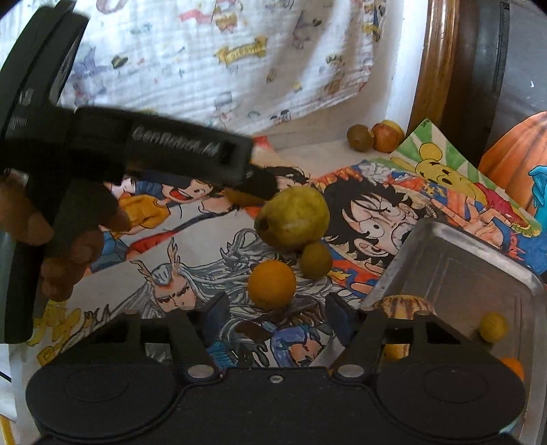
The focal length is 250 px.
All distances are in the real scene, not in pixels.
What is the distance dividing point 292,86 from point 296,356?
346mm

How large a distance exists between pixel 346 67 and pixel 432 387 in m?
0.442

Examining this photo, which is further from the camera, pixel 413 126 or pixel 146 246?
pixel 413 126

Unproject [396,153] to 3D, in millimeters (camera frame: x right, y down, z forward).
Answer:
(243, -167, 460)

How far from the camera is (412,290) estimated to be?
0.195 m

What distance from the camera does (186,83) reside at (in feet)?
0.754

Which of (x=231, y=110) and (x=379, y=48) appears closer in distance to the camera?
(x=231, y=110)

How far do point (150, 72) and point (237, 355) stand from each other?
268mm

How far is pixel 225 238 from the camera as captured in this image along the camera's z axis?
219 mm

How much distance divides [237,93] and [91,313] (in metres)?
0.274

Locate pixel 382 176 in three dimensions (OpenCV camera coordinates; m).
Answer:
(0.164, -0.092, 0.365)

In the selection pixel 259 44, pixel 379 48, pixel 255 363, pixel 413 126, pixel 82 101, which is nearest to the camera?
pixel 255 363

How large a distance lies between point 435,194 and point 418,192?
27mm

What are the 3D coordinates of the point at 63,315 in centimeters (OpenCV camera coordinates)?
(-15.6, 5.8, 13.1)

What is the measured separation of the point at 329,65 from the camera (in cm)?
32.1

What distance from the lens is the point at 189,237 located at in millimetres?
214

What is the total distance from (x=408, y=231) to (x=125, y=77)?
34.6cm

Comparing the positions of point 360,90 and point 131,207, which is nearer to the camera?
point 131,207

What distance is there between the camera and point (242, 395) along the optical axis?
0.048 m

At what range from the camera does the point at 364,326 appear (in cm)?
7.8

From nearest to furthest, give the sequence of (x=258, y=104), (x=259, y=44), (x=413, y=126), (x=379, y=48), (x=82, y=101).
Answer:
(x=82, y=101) < (x=259, y=44) < (x=258, y=104) < (x=379, y=48) < (x=413, y=126)

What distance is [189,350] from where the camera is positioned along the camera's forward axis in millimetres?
64

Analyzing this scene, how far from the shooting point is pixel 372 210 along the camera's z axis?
0.935ft
